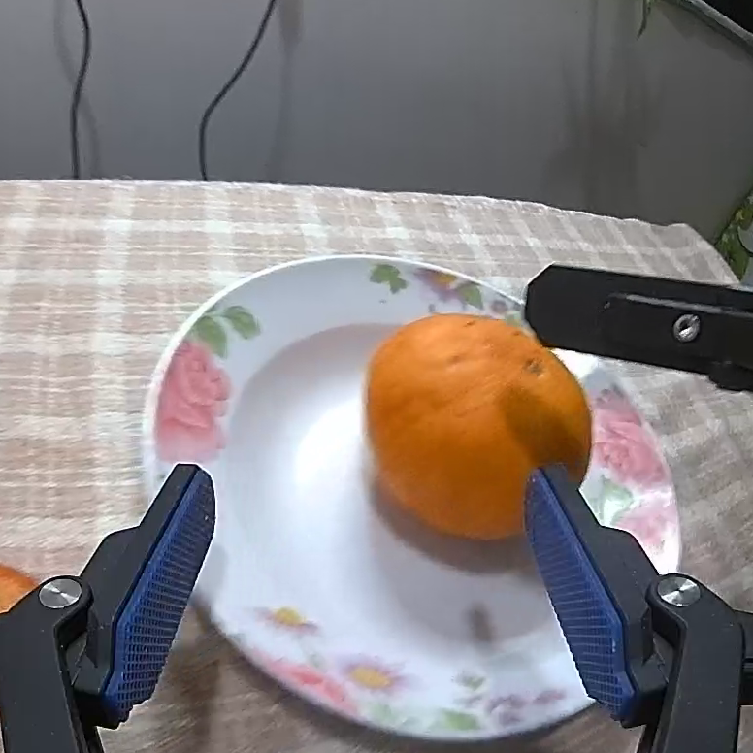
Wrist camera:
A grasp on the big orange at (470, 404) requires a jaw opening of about 6.4 centimetres.
